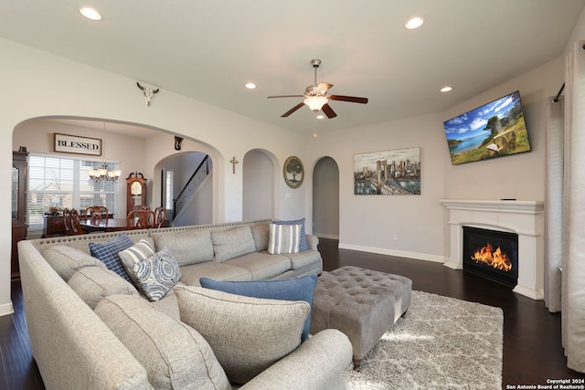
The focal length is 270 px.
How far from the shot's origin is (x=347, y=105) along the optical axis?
480cm

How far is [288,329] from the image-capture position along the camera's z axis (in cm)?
99

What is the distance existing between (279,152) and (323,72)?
9.53ft

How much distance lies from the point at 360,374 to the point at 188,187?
26.9 feet

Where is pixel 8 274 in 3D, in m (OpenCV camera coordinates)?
(-3.11, 0.87, 2.96)

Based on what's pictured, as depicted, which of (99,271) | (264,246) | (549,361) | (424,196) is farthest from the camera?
(424,196)

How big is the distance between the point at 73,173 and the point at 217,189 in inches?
183

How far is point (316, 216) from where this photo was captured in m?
8.38

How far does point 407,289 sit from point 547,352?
113cm

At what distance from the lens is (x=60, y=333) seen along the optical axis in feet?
2.94

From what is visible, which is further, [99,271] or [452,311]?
[452,311]

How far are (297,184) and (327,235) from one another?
2161 millimetres

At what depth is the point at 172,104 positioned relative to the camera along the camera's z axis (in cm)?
432

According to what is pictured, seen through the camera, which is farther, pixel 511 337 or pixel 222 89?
pixel 222 89

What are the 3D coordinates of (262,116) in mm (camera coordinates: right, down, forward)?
(-608, -1608, 5523)

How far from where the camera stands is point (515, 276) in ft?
12.3

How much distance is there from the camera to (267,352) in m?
0.98

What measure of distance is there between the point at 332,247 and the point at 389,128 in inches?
122

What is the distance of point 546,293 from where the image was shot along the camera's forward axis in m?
3.09

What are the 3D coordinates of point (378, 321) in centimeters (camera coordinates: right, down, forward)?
(69, 101, 215)

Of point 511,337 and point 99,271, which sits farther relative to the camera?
point 511,337

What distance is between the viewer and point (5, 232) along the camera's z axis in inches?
114

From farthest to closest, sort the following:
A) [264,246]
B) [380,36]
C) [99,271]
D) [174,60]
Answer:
1. [264,246]
2. [174,60]
3. [380,36]
4. [99,271]
